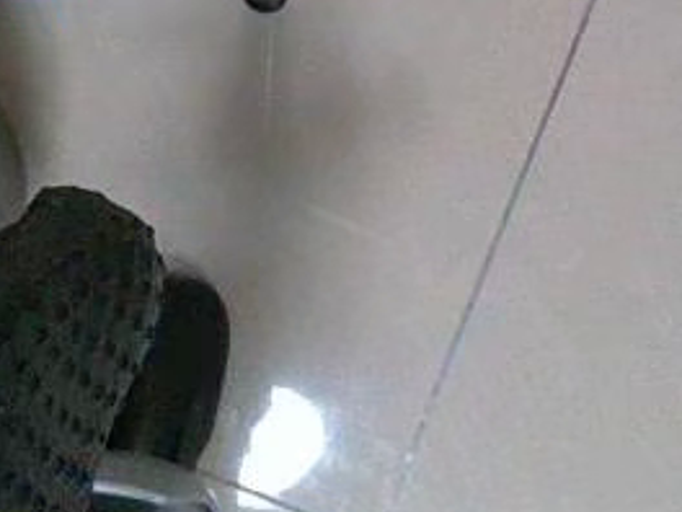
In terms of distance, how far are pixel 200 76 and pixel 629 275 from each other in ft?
0.966

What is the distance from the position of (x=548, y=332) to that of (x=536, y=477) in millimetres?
88

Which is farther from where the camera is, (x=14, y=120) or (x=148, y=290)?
(x=14, y=120)

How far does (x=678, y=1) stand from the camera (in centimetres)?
65.6

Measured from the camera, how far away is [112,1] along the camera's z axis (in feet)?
2.008

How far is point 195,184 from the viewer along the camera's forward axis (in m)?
0.620

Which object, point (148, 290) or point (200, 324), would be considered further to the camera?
point (200, 324)

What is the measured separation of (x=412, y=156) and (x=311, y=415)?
16.6 centimetres

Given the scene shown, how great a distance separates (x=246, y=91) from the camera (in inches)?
24.53

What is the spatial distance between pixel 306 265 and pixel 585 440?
8.08 inches

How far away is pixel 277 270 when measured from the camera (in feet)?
2.056

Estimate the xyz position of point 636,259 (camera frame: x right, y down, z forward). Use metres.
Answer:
(0.188, 0.003, 0.654)

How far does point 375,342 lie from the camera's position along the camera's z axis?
635 mm

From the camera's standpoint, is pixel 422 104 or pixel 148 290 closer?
pixel 148 290

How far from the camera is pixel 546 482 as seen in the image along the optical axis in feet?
2.121

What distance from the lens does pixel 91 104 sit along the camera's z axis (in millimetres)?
611

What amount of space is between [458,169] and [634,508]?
0.782 ft

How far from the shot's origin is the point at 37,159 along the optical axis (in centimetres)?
60.7

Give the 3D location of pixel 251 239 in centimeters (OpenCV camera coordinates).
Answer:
(-5.3, -1.1, 62.5)

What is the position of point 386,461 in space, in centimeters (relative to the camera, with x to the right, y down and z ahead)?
(2.7, 12.1, 63.5)

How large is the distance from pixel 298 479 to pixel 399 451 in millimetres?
62
